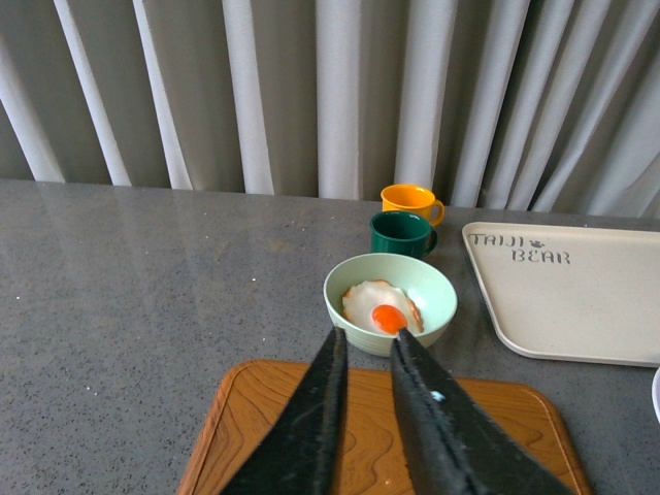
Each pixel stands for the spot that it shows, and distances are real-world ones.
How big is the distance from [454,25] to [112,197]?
23.31 inches

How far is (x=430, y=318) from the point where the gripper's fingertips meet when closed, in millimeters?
338

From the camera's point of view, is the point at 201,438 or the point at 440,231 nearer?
the point at 201,438

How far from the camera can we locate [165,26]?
560 mm

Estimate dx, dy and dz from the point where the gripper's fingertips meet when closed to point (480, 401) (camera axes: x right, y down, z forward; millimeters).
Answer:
(118, 103, 243)

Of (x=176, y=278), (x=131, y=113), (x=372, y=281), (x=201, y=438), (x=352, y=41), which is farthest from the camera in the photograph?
(x=131, y=113)

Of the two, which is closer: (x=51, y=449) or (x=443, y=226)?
(x=51, y=449)

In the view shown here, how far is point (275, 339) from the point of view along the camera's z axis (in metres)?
0.421

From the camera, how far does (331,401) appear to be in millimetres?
72

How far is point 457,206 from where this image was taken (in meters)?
0.695

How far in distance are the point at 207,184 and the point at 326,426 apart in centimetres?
71.3

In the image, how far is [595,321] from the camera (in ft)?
1.476

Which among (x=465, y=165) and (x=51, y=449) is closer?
(x=51, y=449)

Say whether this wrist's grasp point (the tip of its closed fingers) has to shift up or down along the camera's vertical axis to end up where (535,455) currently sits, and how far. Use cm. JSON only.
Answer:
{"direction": "down", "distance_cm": 13.0}

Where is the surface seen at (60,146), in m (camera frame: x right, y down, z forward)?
(-0.474, -0.188, 0.719)

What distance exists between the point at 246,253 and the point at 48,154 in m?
0.440

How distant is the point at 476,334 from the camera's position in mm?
431

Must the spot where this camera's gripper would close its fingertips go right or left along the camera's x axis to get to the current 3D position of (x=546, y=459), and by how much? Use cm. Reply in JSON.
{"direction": "right", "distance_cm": 15.3}

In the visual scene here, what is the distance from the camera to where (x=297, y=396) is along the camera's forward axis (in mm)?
73

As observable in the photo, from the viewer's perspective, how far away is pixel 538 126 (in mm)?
599

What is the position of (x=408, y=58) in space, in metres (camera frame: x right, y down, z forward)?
(0.111, -0.274, 0.574)

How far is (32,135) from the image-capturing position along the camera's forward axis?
68.5 centimetres

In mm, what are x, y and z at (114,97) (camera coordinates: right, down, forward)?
(-338, -246, 645)

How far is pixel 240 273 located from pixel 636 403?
42.9 cm

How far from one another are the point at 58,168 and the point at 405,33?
63.1cm

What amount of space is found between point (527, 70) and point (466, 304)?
338 mm

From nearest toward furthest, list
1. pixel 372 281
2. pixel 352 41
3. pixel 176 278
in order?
pixel 372 281 < pixel 176 278 < pixel 352 41
